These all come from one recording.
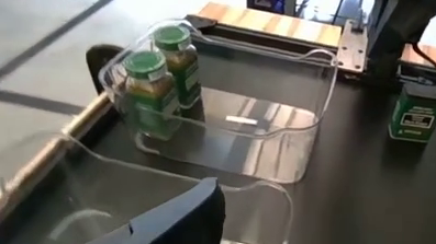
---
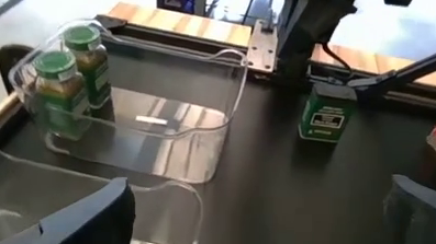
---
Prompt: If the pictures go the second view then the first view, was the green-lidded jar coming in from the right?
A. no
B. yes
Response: A

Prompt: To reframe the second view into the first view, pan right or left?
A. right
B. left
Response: B

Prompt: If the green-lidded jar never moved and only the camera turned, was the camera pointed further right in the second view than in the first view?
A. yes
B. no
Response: A

